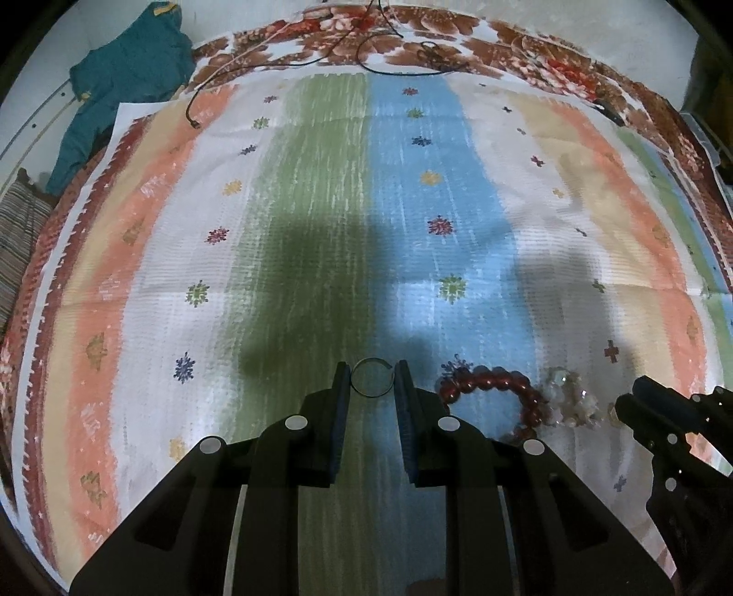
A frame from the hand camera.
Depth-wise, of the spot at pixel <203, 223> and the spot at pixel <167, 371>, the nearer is the spot at pixel <167, 371>.
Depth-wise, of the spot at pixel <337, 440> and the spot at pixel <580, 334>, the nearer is the spot at pixel <337, 440>.
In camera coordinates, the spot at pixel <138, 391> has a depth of 157 mm.
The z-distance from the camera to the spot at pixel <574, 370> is 165 mm.
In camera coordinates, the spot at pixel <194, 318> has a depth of 182 mm.
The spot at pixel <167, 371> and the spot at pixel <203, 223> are 137 mm apart.
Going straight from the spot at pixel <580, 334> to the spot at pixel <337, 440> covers 201 mm.
